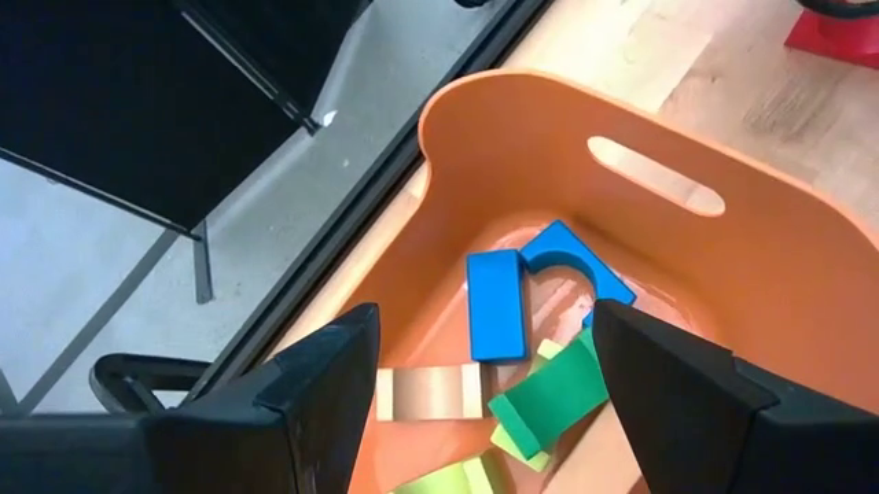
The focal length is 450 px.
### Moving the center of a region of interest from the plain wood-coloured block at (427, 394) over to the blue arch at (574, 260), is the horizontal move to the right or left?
right

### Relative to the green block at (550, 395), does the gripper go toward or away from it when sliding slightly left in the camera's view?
away from

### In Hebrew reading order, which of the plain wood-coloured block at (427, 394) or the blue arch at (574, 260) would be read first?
the blue arch

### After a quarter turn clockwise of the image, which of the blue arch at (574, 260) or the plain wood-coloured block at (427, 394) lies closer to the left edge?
the plain wood-coloured block

